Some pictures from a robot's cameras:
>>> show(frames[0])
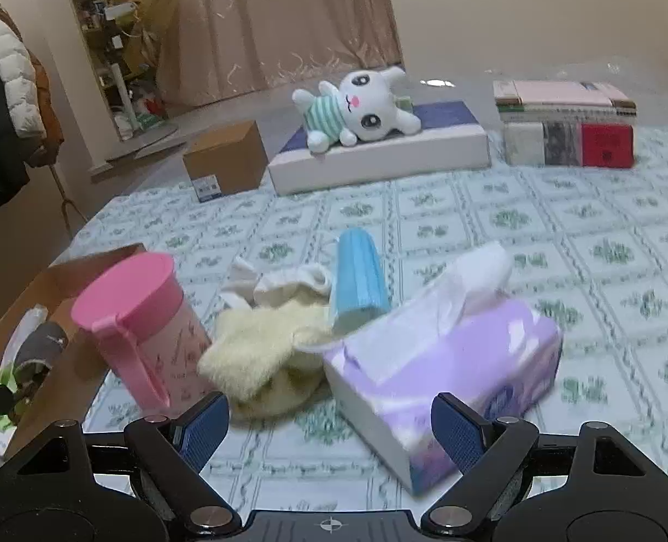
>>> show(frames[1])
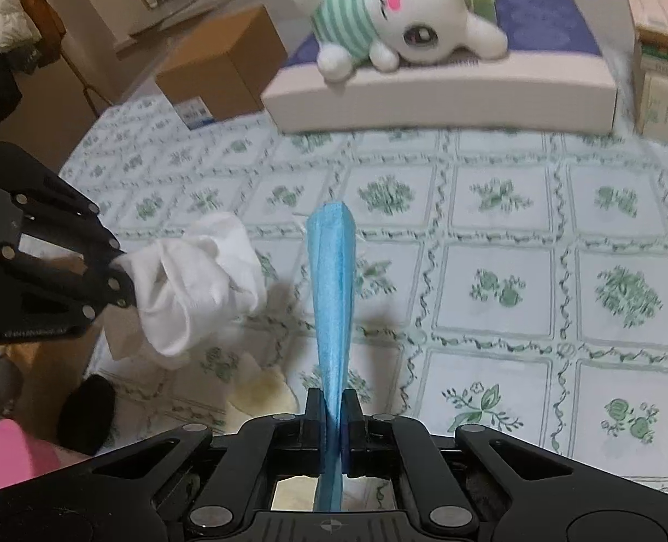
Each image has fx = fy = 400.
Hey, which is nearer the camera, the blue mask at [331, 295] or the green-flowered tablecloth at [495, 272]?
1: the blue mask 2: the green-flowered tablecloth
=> 1: the blue mask
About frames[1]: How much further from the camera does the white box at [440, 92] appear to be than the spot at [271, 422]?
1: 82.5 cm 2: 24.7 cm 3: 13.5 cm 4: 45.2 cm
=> 2: 24.7 cm
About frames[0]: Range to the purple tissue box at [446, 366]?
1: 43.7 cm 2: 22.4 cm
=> 2: 22.4 cm
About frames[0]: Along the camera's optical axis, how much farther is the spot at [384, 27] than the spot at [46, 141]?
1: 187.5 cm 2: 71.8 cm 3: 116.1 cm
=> 2: 71.8 cm
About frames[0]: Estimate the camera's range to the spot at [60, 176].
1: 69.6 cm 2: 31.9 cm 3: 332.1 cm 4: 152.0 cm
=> 4: 152.0 cm
